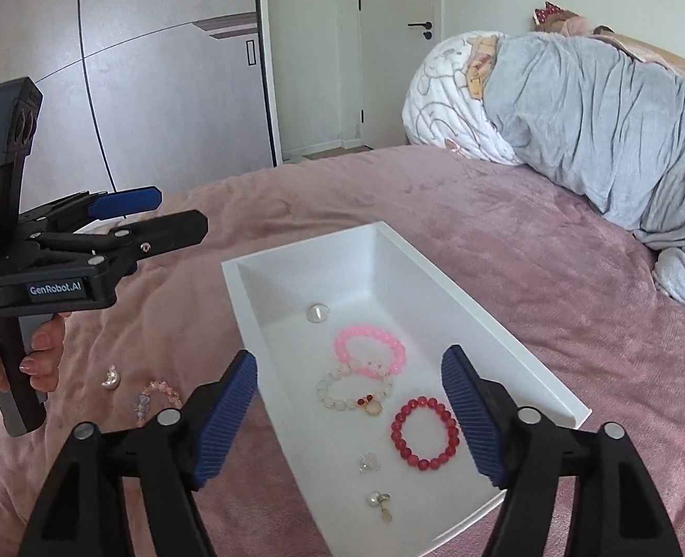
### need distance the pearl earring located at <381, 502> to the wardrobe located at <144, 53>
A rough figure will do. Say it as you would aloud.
One hundred seventy-six centimetres

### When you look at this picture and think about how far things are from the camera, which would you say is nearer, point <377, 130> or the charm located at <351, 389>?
The charm located at <351, 389>

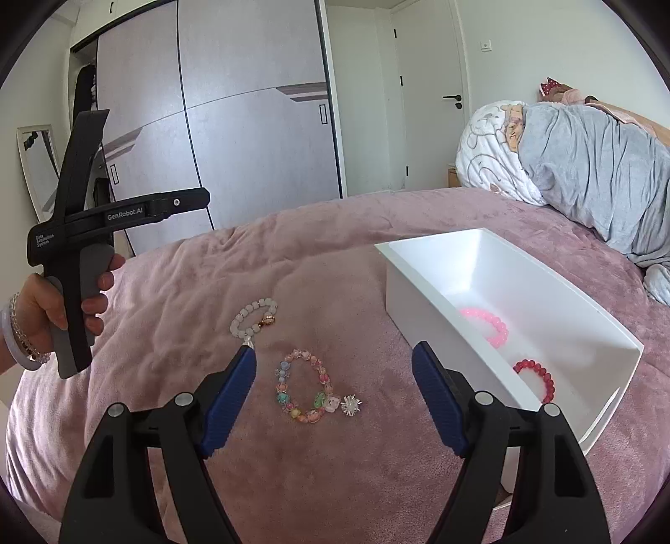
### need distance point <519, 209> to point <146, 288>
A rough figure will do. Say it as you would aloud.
Ninety-seven centimetres

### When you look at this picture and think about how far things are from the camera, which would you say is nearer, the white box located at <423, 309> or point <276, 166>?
The white box located at <423, 309>

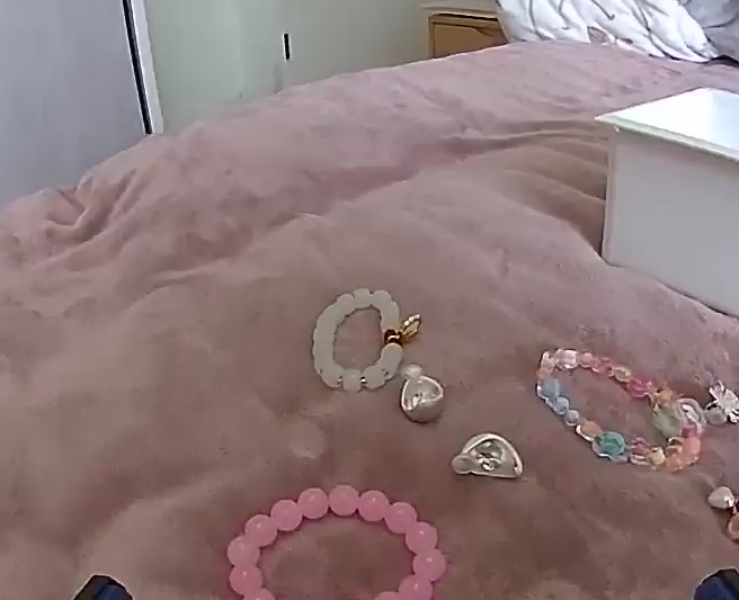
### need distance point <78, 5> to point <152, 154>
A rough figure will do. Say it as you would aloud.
One hundred twenty-five centimetres

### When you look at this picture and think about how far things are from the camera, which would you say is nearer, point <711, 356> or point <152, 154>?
Point <711, 356>

